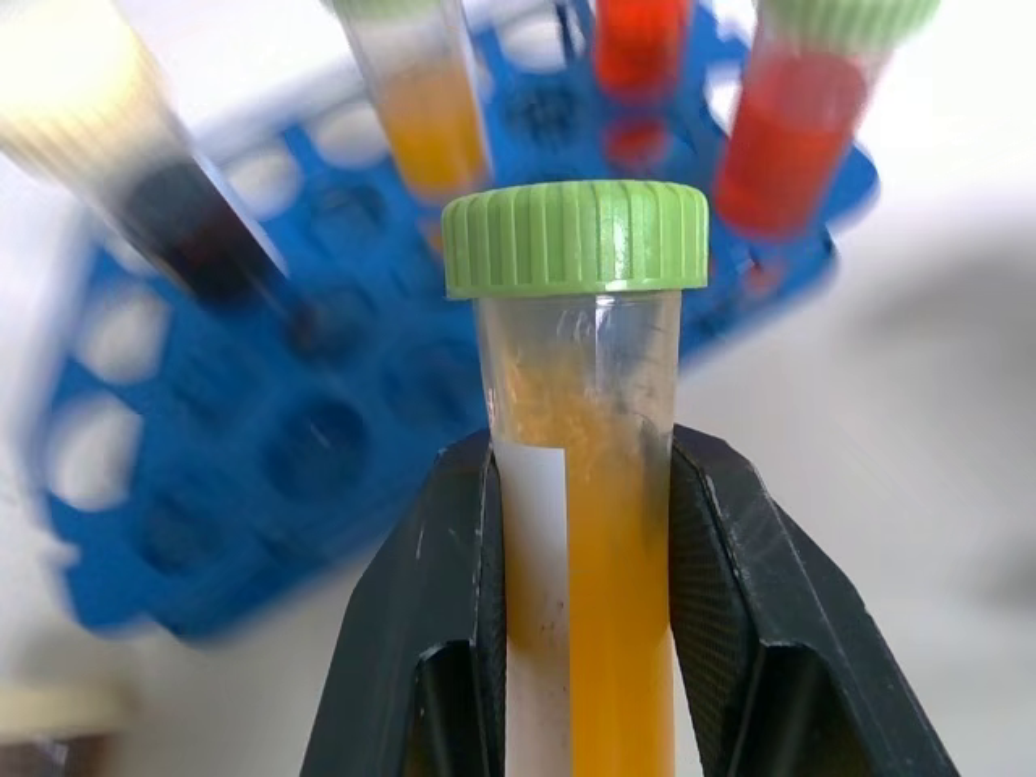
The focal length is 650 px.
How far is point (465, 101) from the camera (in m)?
0.17
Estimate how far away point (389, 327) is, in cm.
17.9
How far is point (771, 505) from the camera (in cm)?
7.1
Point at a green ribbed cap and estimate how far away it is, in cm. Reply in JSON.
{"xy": [570, 235], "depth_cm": 7.2}
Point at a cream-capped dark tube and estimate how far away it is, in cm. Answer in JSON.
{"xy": [573, 271], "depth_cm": 7.3}
